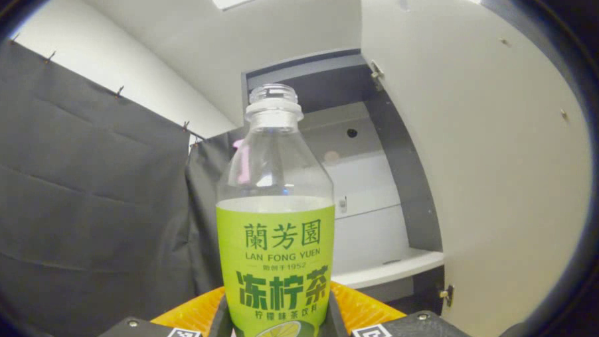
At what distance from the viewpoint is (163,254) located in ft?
2.713

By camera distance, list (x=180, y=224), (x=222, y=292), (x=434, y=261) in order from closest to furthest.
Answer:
(x=222, y=292) < (x=434, y=261) < (x=180, y=224)

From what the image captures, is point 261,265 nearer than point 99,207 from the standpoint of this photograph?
Yes

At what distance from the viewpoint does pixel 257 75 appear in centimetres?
62.4

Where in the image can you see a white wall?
(113,70)

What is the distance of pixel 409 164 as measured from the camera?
52.2 centimetres

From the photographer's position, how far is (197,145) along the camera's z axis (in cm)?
143.9

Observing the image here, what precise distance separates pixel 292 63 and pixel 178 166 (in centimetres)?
107.2

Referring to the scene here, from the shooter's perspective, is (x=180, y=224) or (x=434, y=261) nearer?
(x=434, y=261)

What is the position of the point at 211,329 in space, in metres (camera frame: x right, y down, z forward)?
(-0.039, 0.091, 0.069)

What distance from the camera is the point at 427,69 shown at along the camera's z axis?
290 millimetres

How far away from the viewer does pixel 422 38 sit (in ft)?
0.837

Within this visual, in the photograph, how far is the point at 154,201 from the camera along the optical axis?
0.938 m

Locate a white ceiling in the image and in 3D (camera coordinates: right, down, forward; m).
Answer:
(259, 30), at (-0.325, -1.523, 1.629)

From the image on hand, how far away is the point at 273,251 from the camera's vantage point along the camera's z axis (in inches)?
3.22

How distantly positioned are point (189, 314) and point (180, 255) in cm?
107.9

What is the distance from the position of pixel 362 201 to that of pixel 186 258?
36.95 inches

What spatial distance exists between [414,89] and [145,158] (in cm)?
130.0

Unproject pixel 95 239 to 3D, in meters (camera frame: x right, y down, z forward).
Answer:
(-0.849, 0.348, 0.535)
